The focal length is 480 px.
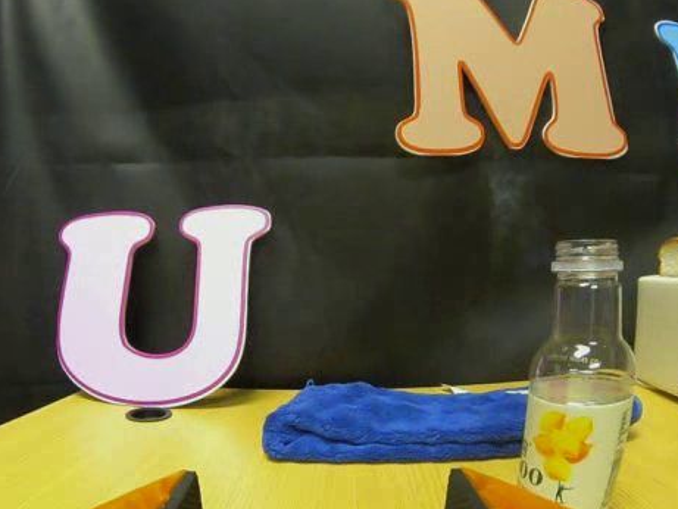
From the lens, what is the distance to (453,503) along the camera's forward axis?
0.130 m

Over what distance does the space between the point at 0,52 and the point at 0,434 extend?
720mm

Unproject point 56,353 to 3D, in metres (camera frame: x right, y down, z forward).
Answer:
(-0.422, 0.165, 0.601)

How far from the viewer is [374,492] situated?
31.6 centimetres

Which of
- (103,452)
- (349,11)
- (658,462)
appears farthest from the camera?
(349,11)

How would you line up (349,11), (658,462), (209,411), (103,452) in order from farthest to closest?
(349,11) → (209,411) → (103,452) → (658,462)

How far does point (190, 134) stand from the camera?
0.671 meters

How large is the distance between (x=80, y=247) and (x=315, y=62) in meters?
0.473

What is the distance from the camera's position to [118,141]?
67.0 cm

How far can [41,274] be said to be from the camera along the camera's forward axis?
2.053ft

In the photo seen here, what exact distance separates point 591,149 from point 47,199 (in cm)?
86.5

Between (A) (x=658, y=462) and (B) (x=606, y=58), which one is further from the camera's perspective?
(B) (x=606, y=58)

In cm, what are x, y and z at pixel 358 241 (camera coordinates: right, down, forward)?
(2.7, -2.0, 66.5)

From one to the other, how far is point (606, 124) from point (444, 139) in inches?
11.31

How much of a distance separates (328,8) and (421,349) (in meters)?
0.607

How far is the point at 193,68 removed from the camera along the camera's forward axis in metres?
0.662

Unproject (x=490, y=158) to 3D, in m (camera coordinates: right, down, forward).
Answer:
(0.219, -0.159, 0.644)

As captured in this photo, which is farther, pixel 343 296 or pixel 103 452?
pixel 343 296

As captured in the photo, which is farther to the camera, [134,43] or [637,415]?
[134,43]

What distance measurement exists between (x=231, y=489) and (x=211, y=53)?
2.194 ft

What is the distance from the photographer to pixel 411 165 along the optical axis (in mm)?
651

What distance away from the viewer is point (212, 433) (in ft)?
1.492

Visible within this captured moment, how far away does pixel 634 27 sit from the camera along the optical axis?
63.9 centimetres
